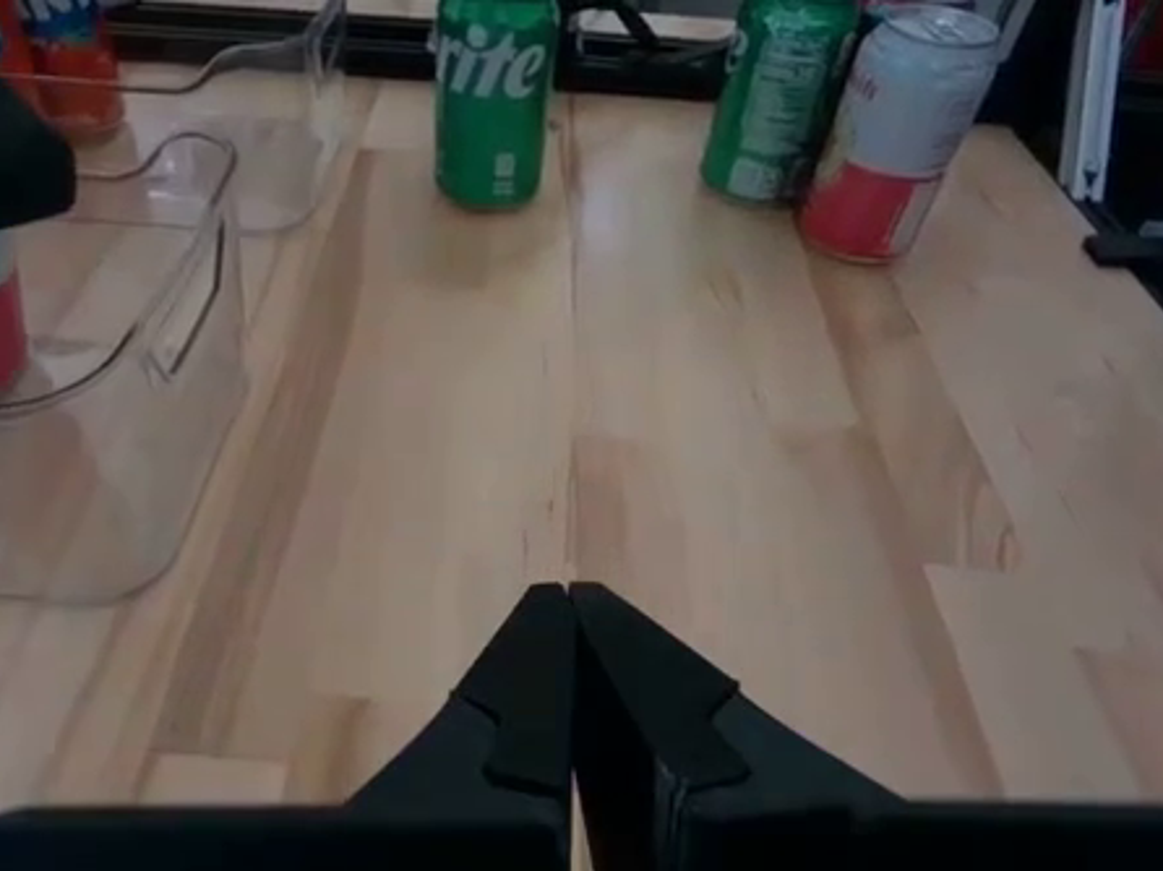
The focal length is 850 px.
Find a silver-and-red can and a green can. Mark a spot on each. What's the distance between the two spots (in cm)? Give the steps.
Silver-and-red can: at (921, 76), depth ≈ 41.1 cm
Green can: at (794, 37), depth ≈ 45.2 cm
Difference across the image ≈ 6.2 cm
Depth difference = 45.2 − 41.1 = 4.1 cm
Straight-line distance = √(difference across the image² + depth difference²) = √(6.2² + 4.1²) = 7.4 cm
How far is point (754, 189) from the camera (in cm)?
51.4
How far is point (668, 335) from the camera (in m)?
0.43
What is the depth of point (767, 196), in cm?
51.5
